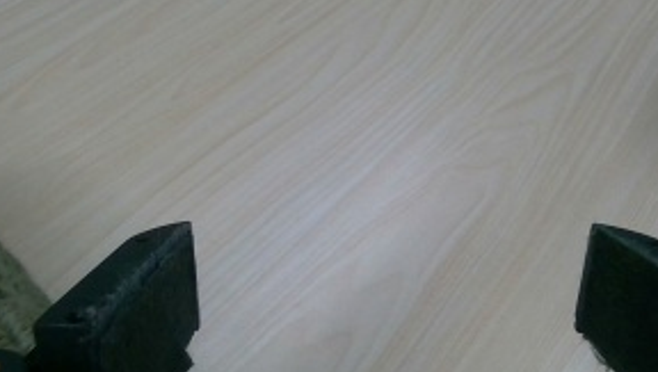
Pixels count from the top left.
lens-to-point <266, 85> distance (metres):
0.334
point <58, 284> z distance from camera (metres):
0.252
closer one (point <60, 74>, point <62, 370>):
point <62, 370>
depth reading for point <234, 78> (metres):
0.337
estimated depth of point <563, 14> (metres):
0.385
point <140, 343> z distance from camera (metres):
0.072
